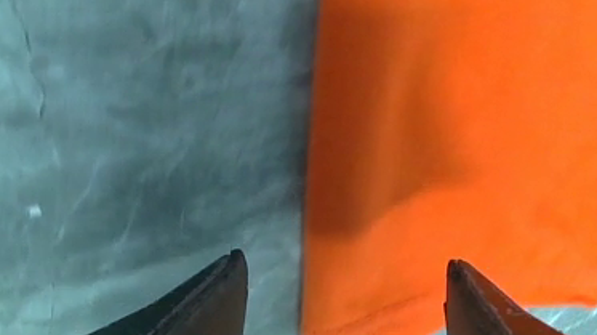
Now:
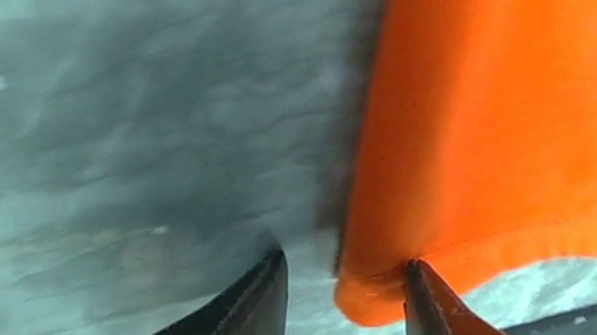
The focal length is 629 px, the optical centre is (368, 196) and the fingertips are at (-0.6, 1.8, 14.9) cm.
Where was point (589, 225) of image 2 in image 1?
[517, 278]
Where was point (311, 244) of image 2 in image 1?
[280, 312]
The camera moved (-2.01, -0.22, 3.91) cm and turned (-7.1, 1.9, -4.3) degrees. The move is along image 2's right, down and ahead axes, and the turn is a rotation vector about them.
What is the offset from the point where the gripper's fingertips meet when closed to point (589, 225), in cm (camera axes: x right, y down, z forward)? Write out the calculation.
Same point in image 1: (517, 278)
Lens distortion: small
Corrected for the turn = (517, 278) rotated by (7.1, -1.9, 4.3) degrees = (490, 209)
Parallax in x = 490 − 589 = -99 px
Pixels from centre = 490 − 368 = 122 px
Depth = (focal length × move right − pixels from centre × move ahead) ÷ parallax = (629 × (-2.01) − 122 × 3.91) ÷ (-99) = (-1264.29 − 477.02) ÷ (-99) = -1741.31 ÷ (-99) = 17.6 cm
Right of the camera = (x − centre x) × depth ÷ focal length = (589 − 368) × 17.6 ÷ 629 = 6.2 cm
Down from the camera = (y − centre y) × depth ÷ focal length = (225 − 196) × 17.6 ÷ 629 = 0.8 cm
Offset = (right, down, depth) − fingertips = (6.2, 0.8, 17.6) − (-0.6, 1.8, 14.9) = (6.8, -1.0, 2.7) cm
Between the fingers? no
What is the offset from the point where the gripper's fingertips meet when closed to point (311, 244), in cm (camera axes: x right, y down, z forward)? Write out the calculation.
Same point in image 1: (280, 312)
Lens distortion: small
Corrected for the turn = (280, 312) rotated by (7.1, -1.9, 4.3) degrees = (255, 226)
Parallax in x = 255 − 311 = -56 px
Pixels from centre = 255 − 368 = -113 px
Depth = (focal length × move right − pixels from centre × move ahead) ÷ parallax = (629 × (-2.01) − (-113) × 3.91) ÷ (-56) = (-1264.29 − (-441.83)) ÷ (-56) = -822.46 ÷ (-56) = 14.7 cm
Right of the camera = (x − centre x) × depth ÷ focal length = (311 − 368) × 14.7 ÷ 629 = -1.3 cm
Down from the camera = (y − centre y) × depth ÷ focal length = (244 − 196) × 14.7 ÷ 629 = 1.1 cm
Offset = (right, down, depth) − fingertips = (-1.3, 1.1, 14.7) − (-0.6, 1.8, 14.9) = (-0.7, -0.7, -0.2) cm
Between the fingers? yes
